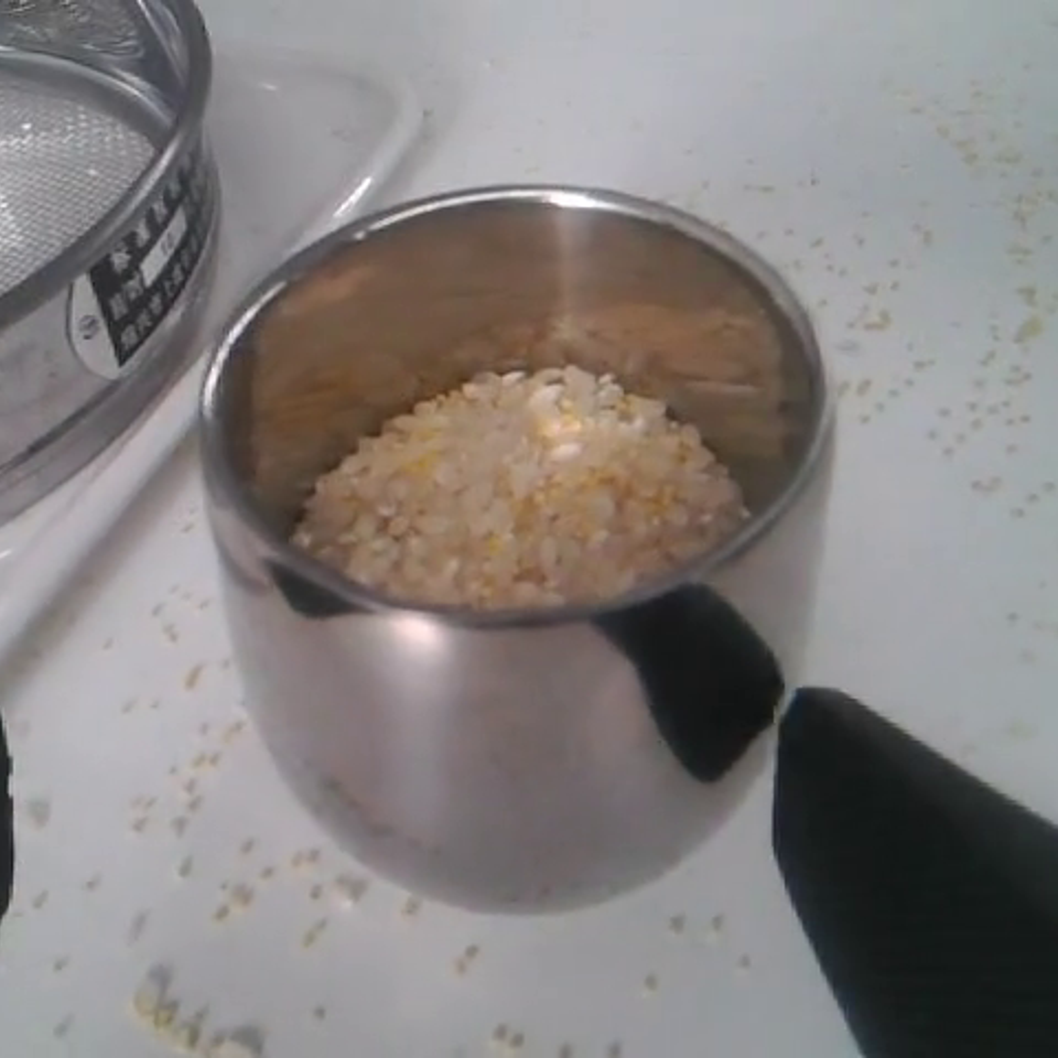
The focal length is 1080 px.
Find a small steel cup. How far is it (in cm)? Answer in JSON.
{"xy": [508, 759], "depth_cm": 11.1}
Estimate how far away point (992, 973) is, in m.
0.080
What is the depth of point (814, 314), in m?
0.228
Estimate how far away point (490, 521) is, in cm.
14.4
